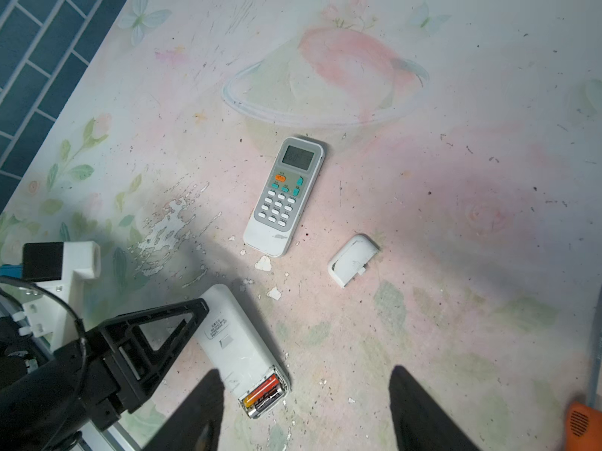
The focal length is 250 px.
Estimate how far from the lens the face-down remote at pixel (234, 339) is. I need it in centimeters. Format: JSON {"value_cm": 27.3}
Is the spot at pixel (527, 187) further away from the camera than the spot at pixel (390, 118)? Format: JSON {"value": false}
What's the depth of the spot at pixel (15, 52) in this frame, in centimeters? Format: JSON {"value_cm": 44.6}
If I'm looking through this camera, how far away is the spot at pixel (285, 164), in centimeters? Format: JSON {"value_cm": 31.0}
